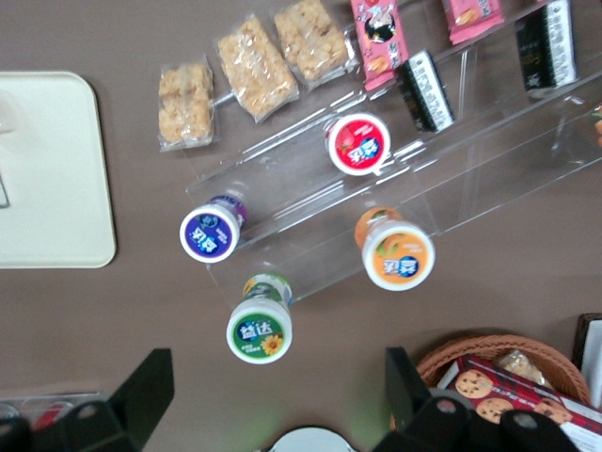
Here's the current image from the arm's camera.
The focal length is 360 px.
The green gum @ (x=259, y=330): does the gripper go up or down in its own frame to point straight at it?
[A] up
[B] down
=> [B] down
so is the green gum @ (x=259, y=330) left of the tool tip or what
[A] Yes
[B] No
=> [A] Yes
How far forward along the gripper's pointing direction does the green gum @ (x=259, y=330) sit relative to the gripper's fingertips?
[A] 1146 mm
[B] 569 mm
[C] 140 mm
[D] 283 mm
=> [C] 140 mm
